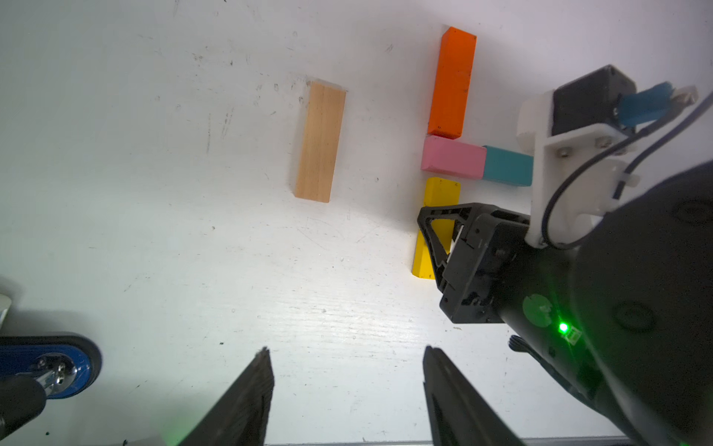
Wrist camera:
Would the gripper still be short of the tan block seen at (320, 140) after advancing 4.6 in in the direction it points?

yes

